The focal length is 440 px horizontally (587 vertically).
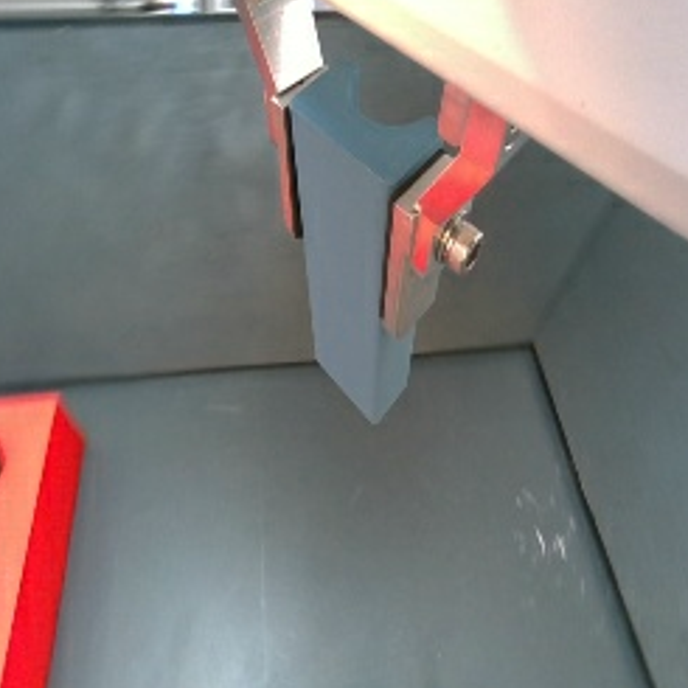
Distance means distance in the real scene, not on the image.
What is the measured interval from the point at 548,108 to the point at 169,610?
319mm

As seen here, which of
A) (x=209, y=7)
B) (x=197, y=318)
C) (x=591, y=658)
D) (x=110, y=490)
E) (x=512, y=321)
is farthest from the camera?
(x=209, y=7)

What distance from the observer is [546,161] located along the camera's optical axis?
0.377m

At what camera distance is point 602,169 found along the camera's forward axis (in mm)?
67

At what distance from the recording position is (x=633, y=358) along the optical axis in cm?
34.6

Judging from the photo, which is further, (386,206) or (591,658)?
(591,658)

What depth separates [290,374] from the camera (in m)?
0.386

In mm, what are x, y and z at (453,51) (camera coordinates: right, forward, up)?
(19, 77, 39)

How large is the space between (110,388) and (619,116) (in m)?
0.393

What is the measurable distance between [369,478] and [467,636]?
10.7cm

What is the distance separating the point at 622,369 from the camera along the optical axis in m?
0.348

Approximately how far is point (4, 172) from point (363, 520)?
342 mm

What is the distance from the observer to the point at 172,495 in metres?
0.332

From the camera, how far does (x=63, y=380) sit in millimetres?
363

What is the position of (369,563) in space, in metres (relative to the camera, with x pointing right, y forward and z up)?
(0.018, 0.319, -0.120)

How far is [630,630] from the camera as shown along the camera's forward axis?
308mm

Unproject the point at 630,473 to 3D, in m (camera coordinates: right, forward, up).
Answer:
(0.211, 0.325, -0.071)

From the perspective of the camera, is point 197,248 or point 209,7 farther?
point 209,7

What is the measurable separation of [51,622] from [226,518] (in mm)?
120

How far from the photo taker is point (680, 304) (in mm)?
334

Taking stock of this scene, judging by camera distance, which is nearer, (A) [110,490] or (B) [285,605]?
(B) [285,605]

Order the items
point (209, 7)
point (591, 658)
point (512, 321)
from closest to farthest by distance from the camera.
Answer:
point (591, 658) < point (512, 321) < point (209, 7)

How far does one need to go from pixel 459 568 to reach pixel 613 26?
1.005 feet
